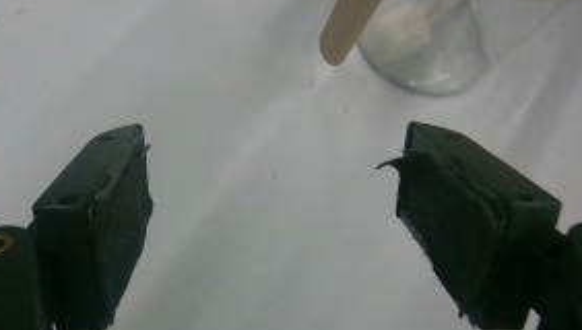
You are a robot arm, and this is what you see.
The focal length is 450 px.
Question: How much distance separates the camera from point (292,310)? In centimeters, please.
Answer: 18.8 cm.

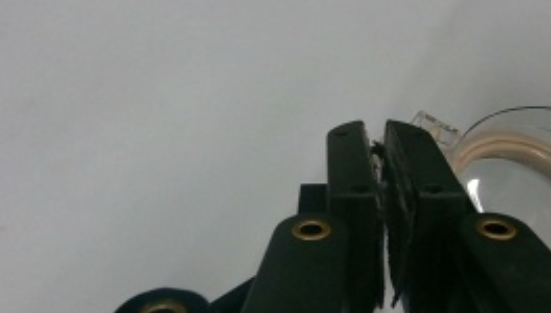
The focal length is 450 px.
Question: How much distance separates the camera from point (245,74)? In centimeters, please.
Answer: 32.1 cm.

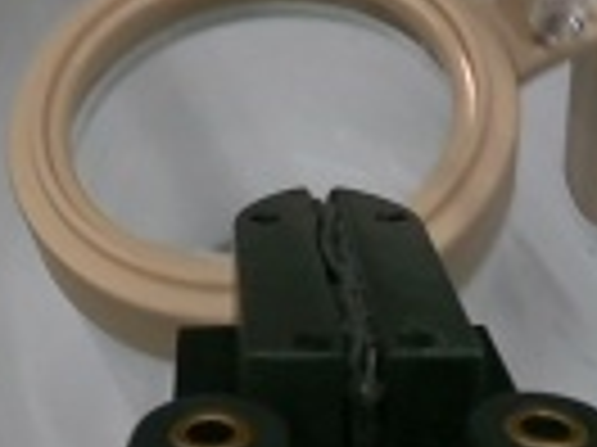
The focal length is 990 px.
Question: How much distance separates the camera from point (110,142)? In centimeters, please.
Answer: 26.8 cm.

